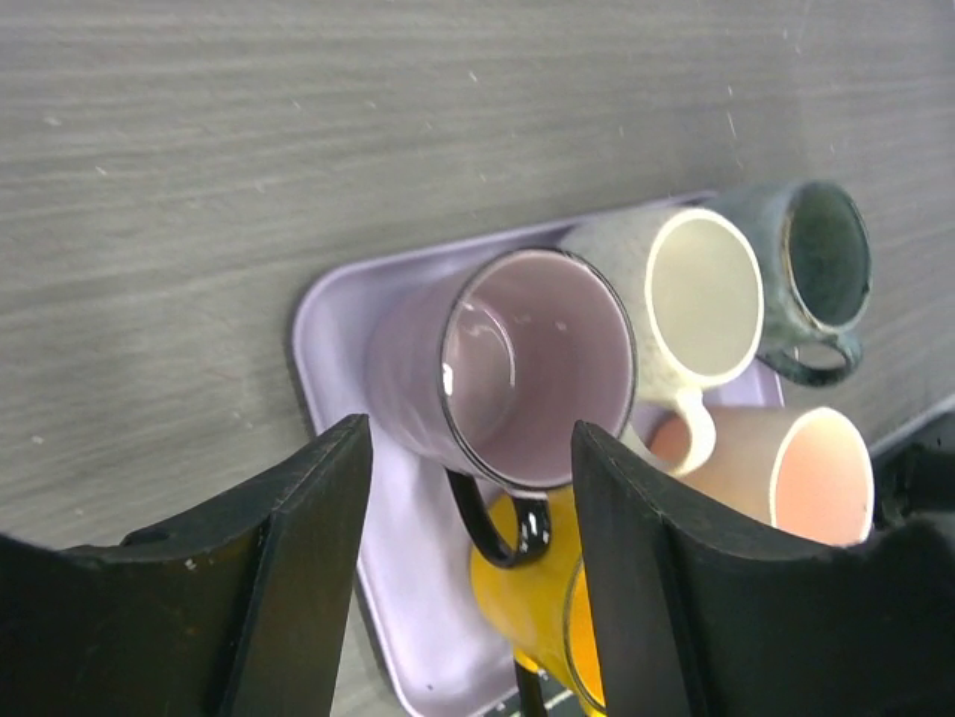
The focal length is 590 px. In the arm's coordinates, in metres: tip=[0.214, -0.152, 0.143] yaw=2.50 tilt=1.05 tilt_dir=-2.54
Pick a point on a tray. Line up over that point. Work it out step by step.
Tray: at (449, 665)
Going straight down, the gripper lands at: (330, 419)
Gap right in the picture: about 0.062 m
Gap up in the picture: about -0.118 m
Picture right, in the arm's axes = (cos(yaw), sin(yaw)) = (cos(2.50), sin(2.50)) = (-0.801, 0.598)
Picture up, in the arm's axes = (-sin(yaw), cos(yaw)) = (-0.598, -0.801)
Move = gap right * picture right + gap up * picture up = 0.062 * (-0.801, 0.598) + (-0.118) * (-0.598, -0.801) = (0.021, 0.132) m
Target = tip + move = (0.214, -0.152) + (0.021, 0.132) = (0.235, -0.020) m
Distance to move = sqrt(0.021^2 + 0.132^2) = 0.134 m
Already lined up (within 0.02 m)? 0.134 >= 0.02, so no
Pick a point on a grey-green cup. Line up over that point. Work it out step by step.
Grey-green cup: at (803, 227)
Going straight down, the gripper lands at: (330, 419)
Gap right in the picture: about 0.235 m
Gap up in the picture: about 0.107 m
Picture right, in the arm's axes = (cos(yaw), sin(yaw)) = (cos(2.50), sin(2.50)) = (-0.801, 0.598)
Picture up, in the arm's axes = (-sin(yaw), cos(yaw)) = (-0.598, -0.801)
Move = gap right * picture right + gap up * picture up = 0.235 * (-0.801, 0.598) + 0.107 * (-0.598, -0.801) = (-0.252, 0.055) m
Target = tip + move = (0.214, -0.152) + (-0.252, 0.055) = (-0.038, -0.097) m
Distance to move = sqrt((-0.252)^2 + 0.055^2) = 0.258 m
Already lined up (within 0.02 m)? 0.258 >= 0.02, so no
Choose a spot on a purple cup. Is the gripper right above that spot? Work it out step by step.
Purple cup: at (512, 350)
Going straight down, the gripper lands at: (330, 419)
Gap right in the picture: about 0.087 m
Gap up in the picture: about 0.036 m
Picture right, in the arm's axes = (cos(yaw), sin(yaw)) = (cos(2.50), sin(2.50)) = (-0.801, 0.598)
Picture up, in the arm's axes = (-sin(yaw), cos(yaw)) = (-0.598, -0.801)
Move = gap right * picture right + gap up * picture up = 0.087 * (-0.801, 0.598) + 0.036 * (-0.598, -0.801) = (-0.091, 0.023) m
Target = tip + move = (0.214, -0.152) + (-0.091, 0.023) = (0.123, -0.129) m
Distance to move = sqrt((-0.091)^2 + 0.023^2) = 0.094 m
Lined up (within 0.02 m)? 0.094 >= 0.02, so no
